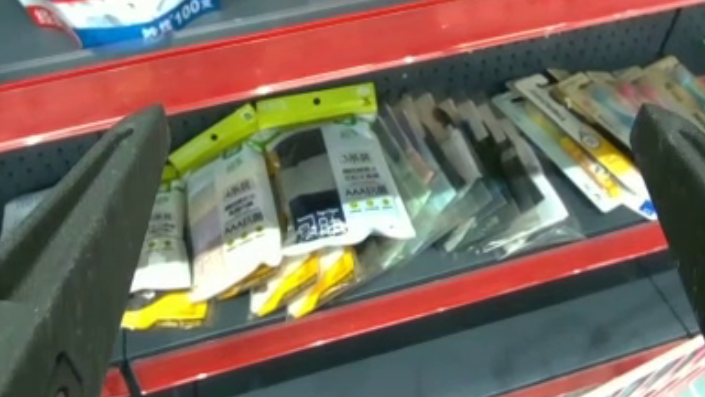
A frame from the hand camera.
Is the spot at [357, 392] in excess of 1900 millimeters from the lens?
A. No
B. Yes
A
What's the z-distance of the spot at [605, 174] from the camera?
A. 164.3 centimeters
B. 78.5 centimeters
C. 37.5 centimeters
B
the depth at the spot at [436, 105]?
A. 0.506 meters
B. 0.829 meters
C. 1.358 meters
B
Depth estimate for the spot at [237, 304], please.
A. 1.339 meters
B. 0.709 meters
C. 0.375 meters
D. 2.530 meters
B
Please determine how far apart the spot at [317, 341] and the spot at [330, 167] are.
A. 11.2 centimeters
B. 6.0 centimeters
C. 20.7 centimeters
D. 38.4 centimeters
C
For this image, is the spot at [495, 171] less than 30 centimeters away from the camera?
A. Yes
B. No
B
